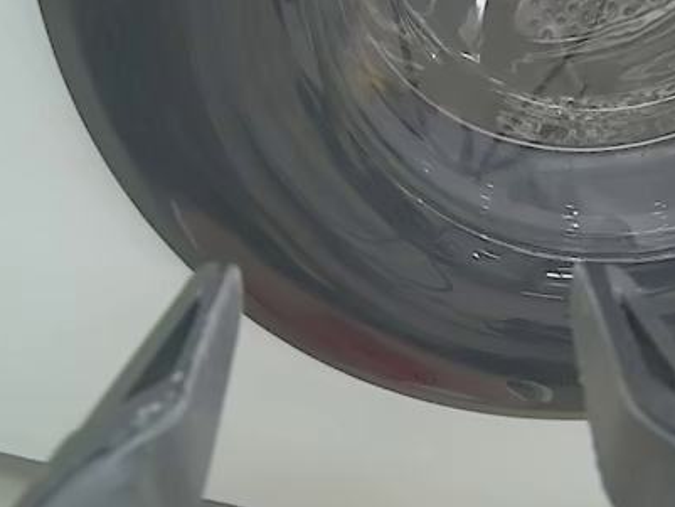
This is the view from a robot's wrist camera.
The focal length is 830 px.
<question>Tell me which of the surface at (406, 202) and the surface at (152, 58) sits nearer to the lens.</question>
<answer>surface at (152, 58)</answer>
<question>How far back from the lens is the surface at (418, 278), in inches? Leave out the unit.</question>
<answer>16.4</answer>
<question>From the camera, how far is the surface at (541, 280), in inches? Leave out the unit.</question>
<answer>17.0</answer>
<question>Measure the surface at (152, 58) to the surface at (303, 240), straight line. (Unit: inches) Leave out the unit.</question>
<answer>4.3</answer>
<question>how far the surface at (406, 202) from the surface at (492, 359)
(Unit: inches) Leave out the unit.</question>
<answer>4.1</answer>
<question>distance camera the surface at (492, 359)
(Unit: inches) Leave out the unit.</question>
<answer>17.4</answer>
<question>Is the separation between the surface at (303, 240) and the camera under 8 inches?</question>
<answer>Nope.</answer>
